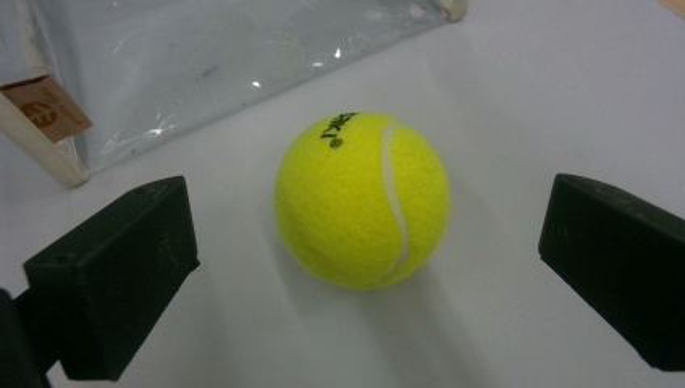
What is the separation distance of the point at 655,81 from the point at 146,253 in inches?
10.45

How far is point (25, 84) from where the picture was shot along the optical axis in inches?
5.33

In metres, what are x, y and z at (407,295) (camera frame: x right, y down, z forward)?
(0.029, 0.044, 0.153)

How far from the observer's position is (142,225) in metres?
0.068

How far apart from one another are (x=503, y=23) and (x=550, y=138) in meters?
0.089

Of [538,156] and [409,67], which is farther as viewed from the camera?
[409,67]

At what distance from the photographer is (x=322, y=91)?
0.203 m

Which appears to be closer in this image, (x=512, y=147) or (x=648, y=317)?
(x=648, y=317)

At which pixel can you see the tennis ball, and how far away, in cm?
(362, 201), 10.7 cm

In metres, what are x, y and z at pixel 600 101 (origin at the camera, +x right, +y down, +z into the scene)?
(0.145, -0.052, 0.195)

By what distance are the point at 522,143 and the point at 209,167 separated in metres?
0.165

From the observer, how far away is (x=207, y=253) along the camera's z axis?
16.3cm

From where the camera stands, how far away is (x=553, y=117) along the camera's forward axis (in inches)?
7.54

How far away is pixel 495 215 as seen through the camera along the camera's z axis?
16.7 cm

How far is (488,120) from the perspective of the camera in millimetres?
192

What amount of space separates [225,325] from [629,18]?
0.296 metres

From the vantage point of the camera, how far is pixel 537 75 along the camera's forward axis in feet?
0.671

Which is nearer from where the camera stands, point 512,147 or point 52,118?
point 52,118
